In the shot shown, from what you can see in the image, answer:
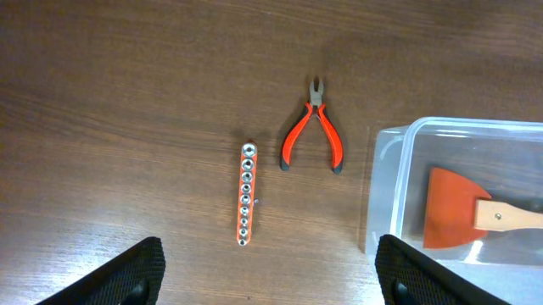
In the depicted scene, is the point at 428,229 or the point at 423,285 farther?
the point at 428,229

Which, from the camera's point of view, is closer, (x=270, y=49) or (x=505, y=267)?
(x=270, y=49)

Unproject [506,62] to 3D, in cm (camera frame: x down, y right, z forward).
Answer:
(-10.8, 27.9, 32.4)

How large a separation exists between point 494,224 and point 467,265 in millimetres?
65

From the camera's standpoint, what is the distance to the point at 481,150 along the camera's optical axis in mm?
331

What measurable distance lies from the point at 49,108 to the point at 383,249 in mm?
389

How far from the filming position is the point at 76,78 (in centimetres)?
32.0

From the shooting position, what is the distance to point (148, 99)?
0.323 metres

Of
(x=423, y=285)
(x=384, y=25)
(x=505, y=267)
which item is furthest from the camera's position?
(x=505, y=267)

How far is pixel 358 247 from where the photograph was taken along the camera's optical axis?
34.0 cm

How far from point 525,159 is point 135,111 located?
1.557ft

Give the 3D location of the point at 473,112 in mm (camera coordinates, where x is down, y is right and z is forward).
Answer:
(-49, 241, 328)

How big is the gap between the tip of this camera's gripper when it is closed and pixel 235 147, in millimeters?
240

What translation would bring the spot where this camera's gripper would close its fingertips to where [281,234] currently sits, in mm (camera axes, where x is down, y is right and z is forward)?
(66, 12, 242)

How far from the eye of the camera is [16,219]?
33.3 cm

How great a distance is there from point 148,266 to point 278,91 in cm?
26.6

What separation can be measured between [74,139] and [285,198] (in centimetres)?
26.2

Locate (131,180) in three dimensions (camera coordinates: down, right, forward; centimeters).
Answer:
(3.4, -16.9, 33.0)

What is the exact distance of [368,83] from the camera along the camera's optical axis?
32.4 centimetres

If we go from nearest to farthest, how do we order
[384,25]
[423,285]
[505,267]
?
1. [423,285]
2. [384,25]
3. [505,267]

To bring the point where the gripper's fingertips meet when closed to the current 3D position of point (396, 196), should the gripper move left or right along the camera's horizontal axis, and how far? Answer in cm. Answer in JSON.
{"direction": "right", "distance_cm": 11.0}

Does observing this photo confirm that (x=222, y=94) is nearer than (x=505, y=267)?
Yes

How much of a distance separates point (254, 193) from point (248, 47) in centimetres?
17.2

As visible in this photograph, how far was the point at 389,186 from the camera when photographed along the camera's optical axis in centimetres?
33.5

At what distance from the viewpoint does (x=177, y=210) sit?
0.334 metres

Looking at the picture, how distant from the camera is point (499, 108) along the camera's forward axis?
32.8 cm

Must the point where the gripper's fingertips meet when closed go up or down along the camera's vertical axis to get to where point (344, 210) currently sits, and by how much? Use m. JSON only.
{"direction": "down", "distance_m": 0.037}
